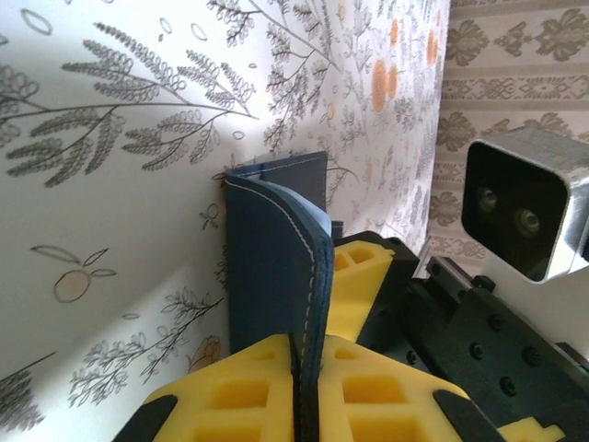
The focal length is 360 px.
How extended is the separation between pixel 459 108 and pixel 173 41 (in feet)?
1.988

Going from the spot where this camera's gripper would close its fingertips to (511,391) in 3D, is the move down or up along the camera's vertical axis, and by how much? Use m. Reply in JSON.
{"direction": "down", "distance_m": 0.027}

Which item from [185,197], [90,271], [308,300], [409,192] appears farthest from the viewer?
[409,192]

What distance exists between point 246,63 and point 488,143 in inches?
3.60

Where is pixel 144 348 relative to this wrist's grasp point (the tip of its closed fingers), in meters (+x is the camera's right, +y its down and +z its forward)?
(-0.049, 0.005, 0.016)

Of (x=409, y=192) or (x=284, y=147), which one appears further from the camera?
(x=409, y=192)

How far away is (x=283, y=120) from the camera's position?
163 mm

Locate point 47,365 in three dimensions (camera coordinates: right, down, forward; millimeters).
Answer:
(-60, 34, 84)

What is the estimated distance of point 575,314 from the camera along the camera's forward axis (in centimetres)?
12.4

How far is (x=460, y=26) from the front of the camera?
569mm

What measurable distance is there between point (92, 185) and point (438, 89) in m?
0.562

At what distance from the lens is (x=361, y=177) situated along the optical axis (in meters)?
0.274

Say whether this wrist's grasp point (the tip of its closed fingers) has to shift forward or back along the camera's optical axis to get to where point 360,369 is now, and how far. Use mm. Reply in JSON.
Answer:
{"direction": "back", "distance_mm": 23}

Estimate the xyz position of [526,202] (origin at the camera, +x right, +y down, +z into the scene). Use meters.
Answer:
(0.074, -0.006, 0.114)

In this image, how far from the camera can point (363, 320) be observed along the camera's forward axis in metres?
0.174

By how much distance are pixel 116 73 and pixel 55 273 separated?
5.1cm

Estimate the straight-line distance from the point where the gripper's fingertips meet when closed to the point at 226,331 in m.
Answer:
0.062

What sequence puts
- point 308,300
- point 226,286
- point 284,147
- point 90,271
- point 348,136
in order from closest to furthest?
point 308,300 → point 90,271 → point 226,286 → point 284,147 → point 348,136

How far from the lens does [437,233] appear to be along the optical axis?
68.3 centimetres

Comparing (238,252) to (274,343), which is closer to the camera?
(274,343)

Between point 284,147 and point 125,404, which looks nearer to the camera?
point 125,404

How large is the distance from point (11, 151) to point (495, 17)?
0.666 metres

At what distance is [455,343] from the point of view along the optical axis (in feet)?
0.499

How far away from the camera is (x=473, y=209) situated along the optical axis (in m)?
0.138

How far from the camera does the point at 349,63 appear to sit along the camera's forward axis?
0.221 metres

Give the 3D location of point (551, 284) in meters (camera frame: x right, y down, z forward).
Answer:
(0.093, 0.023, 0.129)
